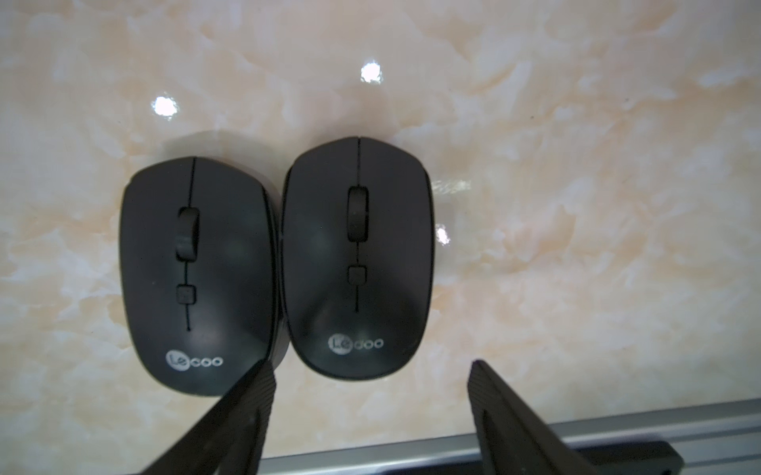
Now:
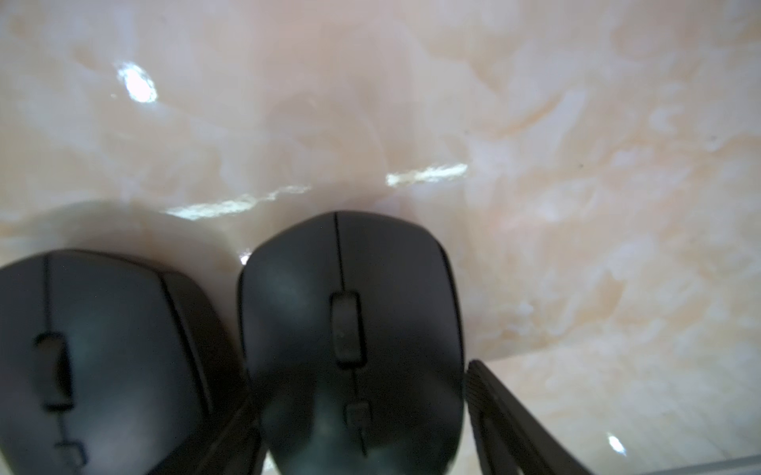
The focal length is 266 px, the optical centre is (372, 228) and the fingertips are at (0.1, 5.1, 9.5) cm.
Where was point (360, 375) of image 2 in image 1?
[362, 247]
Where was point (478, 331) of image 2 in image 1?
[462, 253]
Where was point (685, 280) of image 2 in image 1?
[623, 216]
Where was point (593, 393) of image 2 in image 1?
[560, 321]
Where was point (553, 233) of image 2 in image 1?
[516, 171]
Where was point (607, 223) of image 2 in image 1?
[556, 164]
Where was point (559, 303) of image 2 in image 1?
[525, 232]
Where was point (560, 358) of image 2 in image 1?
[530, 284]
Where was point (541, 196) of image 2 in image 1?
[505, 140]
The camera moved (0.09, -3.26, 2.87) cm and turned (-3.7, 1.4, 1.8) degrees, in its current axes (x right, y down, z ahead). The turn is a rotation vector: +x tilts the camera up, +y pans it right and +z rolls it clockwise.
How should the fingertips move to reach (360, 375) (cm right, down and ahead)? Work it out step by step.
In image 1: (362, 247)
Lens distortion: small
Corrected for the turn = (362, 247) rotated by (3.7, -1.4, -1.8) degrees = (356, 230)
Parallax in y = 230 - 375 = -145 px
Pixels from centre = 230 - 228 = 2 px
Depth = (focal length * move down - pixels from centre * move ahead) / parallax = (266 * (-3.26) - 2 * 2.87) / (-145) = (-867.16 - 5.74) / (-145) = -872.9 / (-145) = 6.0 cm
Right of the camera ~ -0.3 cm
Down from the camera ~ 3.1 cm
From the fingertips = (right, down, depth) - fingertips = (-0.3, 3.1, 6.0) - (0.1, 5.1, 9.5) = (-0.4, -2.0, -3.5) cm
If I closed now, would that point be between the fingertips? no
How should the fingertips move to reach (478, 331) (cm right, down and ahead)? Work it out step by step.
In image 1: (462, 253)
Lens distortion: small
Corrected for the turn = (462, 253) rotated by (3.7, -1.4, -1.8) degrees = (455, 233)
Parallax in y = 233 - 331 = -98 px
Pixels from centre = 233 - 228 = 5 px
Depth = (focal length * move down - pixels from centre * move ahead) / parallax = (266 * (-3.26) - 5 * 2.87) / (-98) = (-867.16 - 14.35) / (-98) = -881.51 / (-98) = 9.0 cm
Right of the camera ~ 3.6 cm
Down from the camera ~ 3.3 cm
From the fingertips = (right, down, depth) - fingertips = (3.6, 3.3, 9.0) - (0.1, 5.1, 9.5) = (3.5, -1.8, -0.5) cm
If I closed now, would that point be between the fingertips? no
